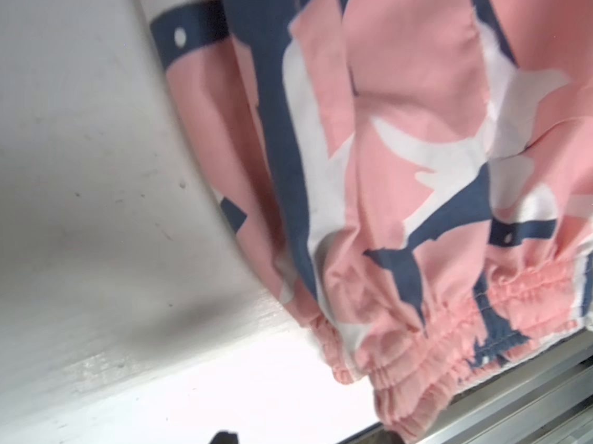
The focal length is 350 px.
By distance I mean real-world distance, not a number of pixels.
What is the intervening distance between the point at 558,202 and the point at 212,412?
164 mm

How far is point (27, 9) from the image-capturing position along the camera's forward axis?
0.365 feet

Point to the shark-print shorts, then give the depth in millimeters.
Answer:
[411, 131], 124 millimeters

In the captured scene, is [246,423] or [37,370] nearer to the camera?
[37,370]

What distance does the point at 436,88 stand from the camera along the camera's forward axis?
13.9 centimetres

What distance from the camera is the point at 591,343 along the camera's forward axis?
223mm

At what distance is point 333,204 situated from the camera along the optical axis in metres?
0.11

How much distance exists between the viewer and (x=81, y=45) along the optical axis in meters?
0.12

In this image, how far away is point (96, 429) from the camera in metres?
0.13

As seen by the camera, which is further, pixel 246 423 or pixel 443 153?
pixel 246 423

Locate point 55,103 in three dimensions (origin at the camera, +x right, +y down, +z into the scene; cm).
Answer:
(-7.5, -3.4, 11.6)

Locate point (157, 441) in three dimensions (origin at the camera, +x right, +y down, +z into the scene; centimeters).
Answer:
(-5.6, 8.4, 13.9)

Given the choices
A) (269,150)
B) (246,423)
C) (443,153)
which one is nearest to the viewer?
(269,150)

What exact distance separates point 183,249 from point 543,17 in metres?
0.17

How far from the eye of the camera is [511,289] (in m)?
0.14

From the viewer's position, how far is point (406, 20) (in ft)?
0.44

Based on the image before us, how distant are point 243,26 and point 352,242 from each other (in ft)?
0.21
